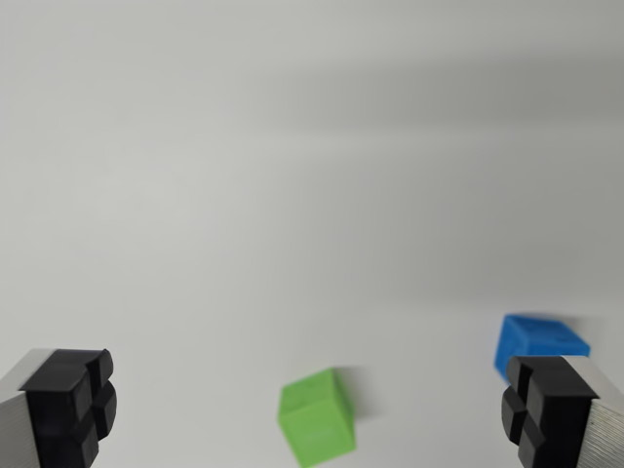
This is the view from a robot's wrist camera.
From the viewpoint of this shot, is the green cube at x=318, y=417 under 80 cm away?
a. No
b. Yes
b. Yes
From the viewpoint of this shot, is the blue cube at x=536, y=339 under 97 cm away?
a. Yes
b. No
a. Yes
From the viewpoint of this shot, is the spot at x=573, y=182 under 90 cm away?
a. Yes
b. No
a. Yes
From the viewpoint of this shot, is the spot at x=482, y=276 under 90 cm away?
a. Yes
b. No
a. Yes
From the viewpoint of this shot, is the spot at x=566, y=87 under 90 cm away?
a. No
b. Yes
b. Yes
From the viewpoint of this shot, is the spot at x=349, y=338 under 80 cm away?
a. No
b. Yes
b. Yes
